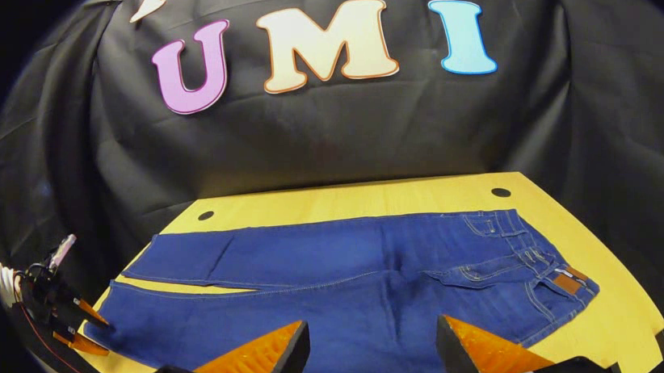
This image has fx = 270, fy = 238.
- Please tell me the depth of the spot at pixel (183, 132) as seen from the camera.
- The z-distance from the camera to the spot at pixel (183, 132) is 0.655 metres.
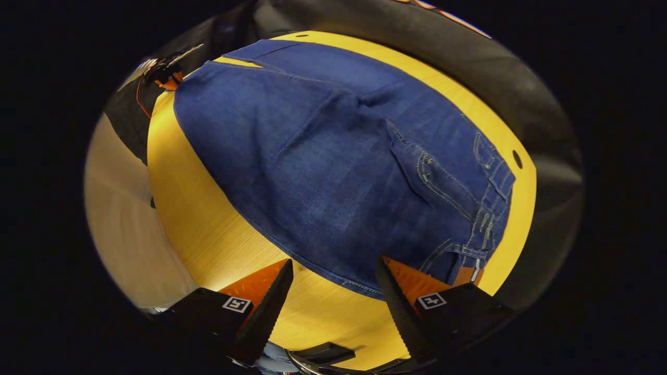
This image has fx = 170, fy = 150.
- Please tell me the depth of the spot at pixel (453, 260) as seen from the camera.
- The z-distance from the camera to the spot at pixel (453, 260) is 0.140 metres.
